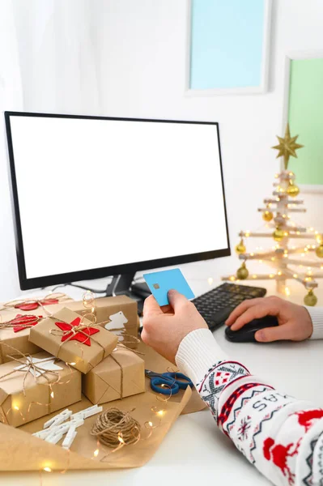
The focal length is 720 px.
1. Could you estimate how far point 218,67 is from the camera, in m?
roughly 2.02 m
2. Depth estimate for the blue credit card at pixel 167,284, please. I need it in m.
roughly 1.36 m
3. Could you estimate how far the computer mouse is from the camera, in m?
roughly 1.48 m
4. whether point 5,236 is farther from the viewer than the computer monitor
yes
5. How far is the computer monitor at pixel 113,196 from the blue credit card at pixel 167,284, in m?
roughly 0.29 m
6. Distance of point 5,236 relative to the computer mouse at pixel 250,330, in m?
roughly 0.73 m
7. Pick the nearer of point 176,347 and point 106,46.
point 176,347
